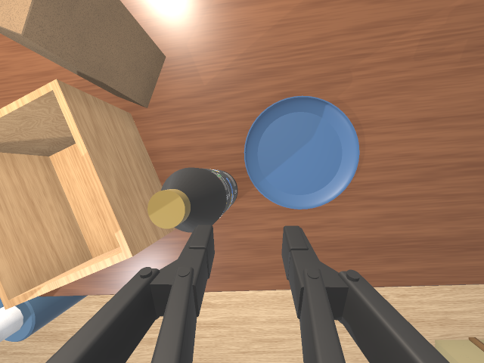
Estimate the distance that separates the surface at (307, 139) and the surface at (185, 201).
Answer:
9 inches.
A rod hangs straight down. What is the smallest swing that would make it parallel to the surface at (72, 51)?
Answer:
0 degrees.
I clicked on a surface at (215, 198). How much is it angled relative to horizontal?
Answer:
61 degrees.
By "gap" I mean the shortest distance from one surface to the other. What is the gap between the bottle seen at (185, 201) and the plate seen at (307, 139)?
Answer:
1 inch.
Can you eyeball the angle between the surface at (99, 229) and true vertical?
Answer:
90 degrees.
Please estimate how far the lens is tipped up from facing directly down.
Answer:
6 degrees.
